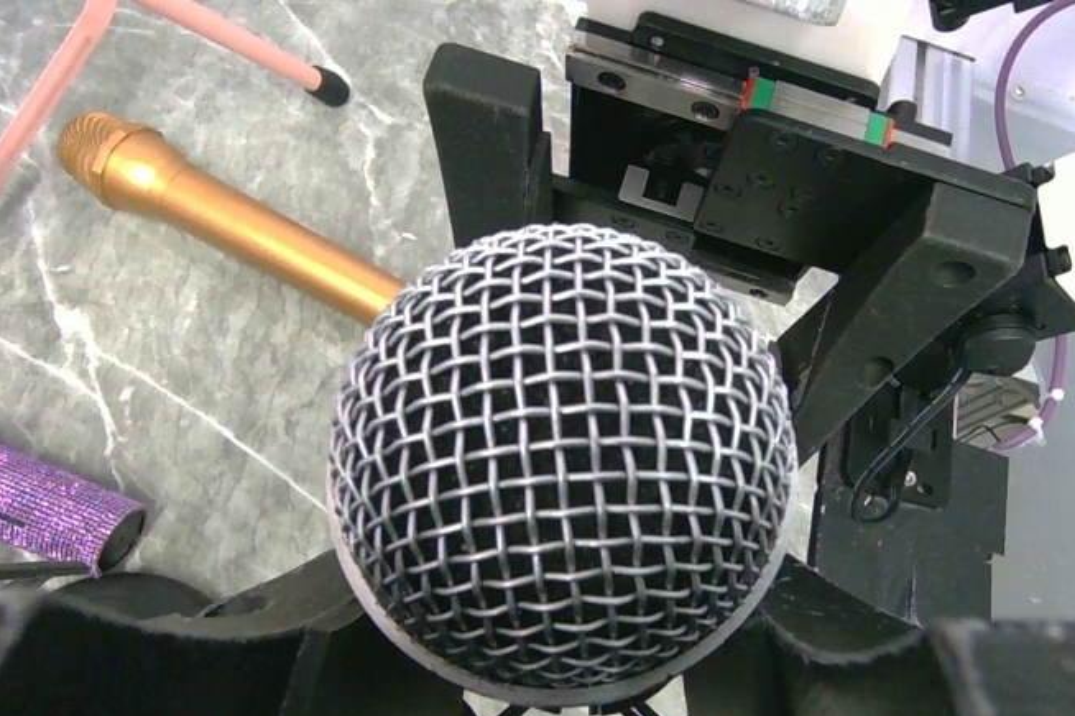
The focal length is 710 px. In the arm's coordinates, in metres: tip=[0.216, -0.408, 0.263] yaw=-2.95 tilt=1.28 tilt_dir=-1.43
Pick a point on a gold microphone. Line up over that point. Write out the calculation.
Gold microphone: at (119, 156)
Going straight down, the gripper lands at: (583, 481)
Gap right in the picture ≈ -0.223 m
Gap up in the picture ≈ 0.213 m
Picture right, in the arm's axes = (cos(yaw), sin(yaw)) = (cos(-2.95), sin(-2.95)) = (-0.982, -0.190)
Picture up, in the arm's axes = (-sin(yaw), cos(yaw)) = (0.190, -0.982)
Move = gap right × picture right + gap up × picture up = -0.223 × (-0.982, -0.190) + 0.213 × (0.190, -0.982) = (0.259, -0.167) m
New position = tip + move = (0.216, -0.408) + (0.259, -0.167) = (0.475, -0.575) m
Length of the move = √(0.259² + (-0.167)²) = 0.308 m
Lined up to begin with (within 0.02 m)? 0.308 ≥ 0.02, so no
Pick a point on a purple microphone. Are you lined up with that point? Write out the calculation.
Purple microphone: at (7, 496)
Going straight down, the gripper lands at: (583, 481)
Gap right in the picture ≈ -0.232 m
Gap up in the picture ≈ 0.035 m (measured parallel to the ground, though from here the point appears below the landing spot)
Picture right, in the arm's axes = (cos(yaw), sin(yaw)) = (cos(-2.95), sin(-2.95)) = (-0.982, -0.190)
Picture up, in the arm's axes = (-sin(yaw), cos(yaw)) = (0.190, -0.982)
Move = gap right × picture right + gap up × picture up = -0.232 × (-0.982, -0.190) + 0.035 × (0.190, -0.982) = (0.234, 0.010) m
New position = tip + move = (0.216, -0.408) + (0.234, 0.010) = (0.450, -0.398) m
Length of the move = √(0.234² + 0.010²) = 0.234 m
Lined up (within 0.02 m)? 0.234 ≥ 0.02, so no
